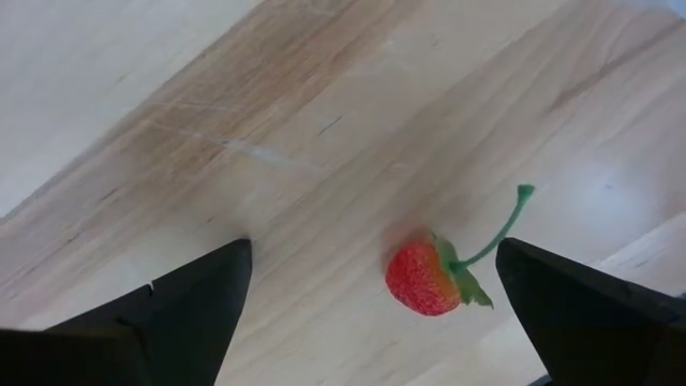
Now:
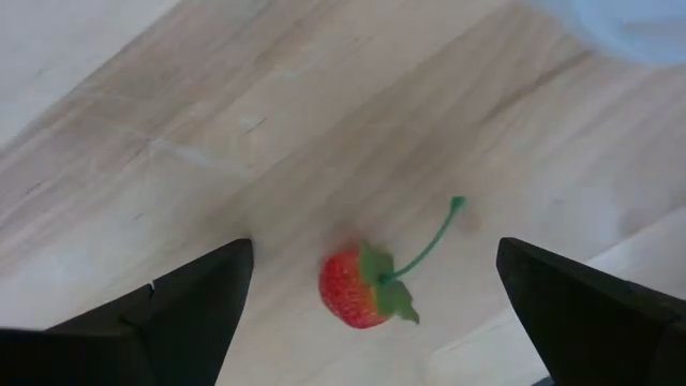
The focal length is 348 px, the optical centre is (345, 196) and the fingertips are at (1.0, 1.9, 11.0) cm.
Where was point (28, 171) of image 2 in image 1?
[104, 177]
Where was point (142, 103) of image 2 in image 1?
[219, 106]
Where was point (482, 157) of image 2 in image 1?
[542, 147]
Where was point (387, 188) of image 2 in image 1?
[452, 180]
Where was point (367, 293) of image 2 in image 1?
[443, 282]
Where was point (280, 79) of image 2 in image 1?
[356, 78]
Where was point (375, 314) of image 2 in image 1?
[450, 302]
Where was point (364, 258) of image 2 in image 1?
[436, 248]
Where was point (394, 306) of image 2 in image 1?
[471, 293]
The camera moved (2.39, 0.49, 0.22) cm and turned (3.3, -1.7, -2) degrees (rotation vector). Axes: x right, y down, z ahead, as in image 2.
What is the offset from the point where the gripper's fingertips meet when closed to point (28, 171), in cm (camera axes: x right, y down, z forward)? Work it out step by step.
Same point in image 1: (104, 177)
Lens distortion: small
Corrected for the turn = (104, 177) rotated by (-3.3, 1.7, 2) degrees = (120, 189)
Disparity in x = 120 - 28 = 92 px
Pixels from centre = 120 - 345 = -225 px
Depth = (focal length * move right - pixels from centre * move ahead) / disparity = (348 * 2.39 - (-225) * 0.22) / 92 = (831.72 - (-49.5)) / 92 = 881.22 / 92 = 9.6 cm
Right of the camera: about -8.9 cm
Down from the camera: about -0.7 cm
From the fingertips = (right, down, depth) - fingertips = (-8.9, -0.7, 9.6) - (1.0, 1.9, 11.0) = (-9.9, -2.6, -1.4) cm
Is that point where the fingertips would close? no
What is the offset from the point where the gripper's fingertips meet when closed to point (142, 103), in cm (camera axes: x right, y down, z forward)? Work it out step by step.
Same point in image 1: (219, 106)
Lens distortion: small
Corrected for the turn = (219, 106) rotated by (-3.3, 1.7, 2) degrees = (235, 124)
Disparity in x = 235 - 142 = 93 px
Pixels from centre = 235 - 345 = -110 px
Depth = (focal length * move right - pixels from centre * move ahead) / disparity = (348 * 2.39 - (-110) * 0.22) / 93 = (831.72 - (-24.2)) / 93 = 855.92 / 93 = 9.2 cm
Right of the camera = (x - centre x) * depth / focal length = (142 - 345) * 9.2 / 348 = -5.4 cm
Down from the camera = (y - centre y) * depth / focal length = (103 - 196) * 9.2 / 348 = -2.5 cm
From the fingertips = (right, down, depth) - fingertips = (-5.4, -2.5, 9.2) - (1.0, 1.9, 11.0) = (-6.4, -4.4, -1.8) cm
Is that point where the fingertips would close? no
